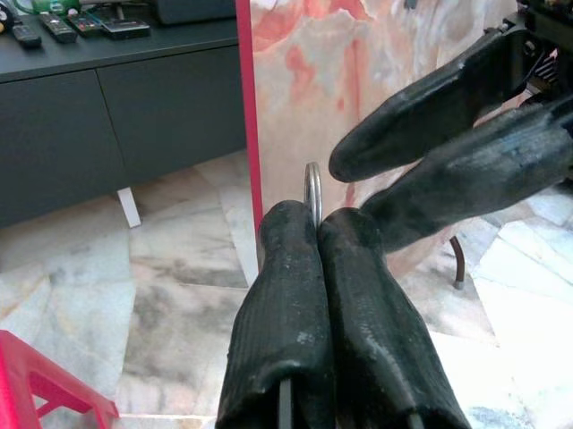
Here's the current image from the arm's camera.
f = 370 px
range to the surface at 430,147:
0.142 m
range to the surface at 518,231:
1.256 m
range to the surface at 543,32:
0.123 m
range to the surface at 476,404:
0.819 m
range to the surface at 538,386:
0.859 m
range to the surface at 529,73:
0.134 m
